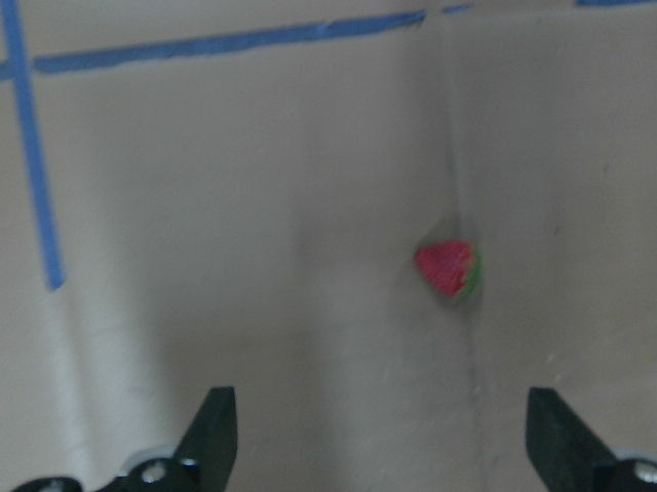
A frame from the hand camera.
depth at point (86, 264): 11.1 in
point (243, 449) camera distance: 12.1 in
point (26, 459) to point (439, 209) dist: 11.8 in
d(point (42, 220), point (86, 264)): 1.4 in
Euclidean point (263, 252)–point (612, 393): 10.0 in
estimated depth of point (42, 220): 10.9 in
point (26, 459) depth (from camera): 11.6 in
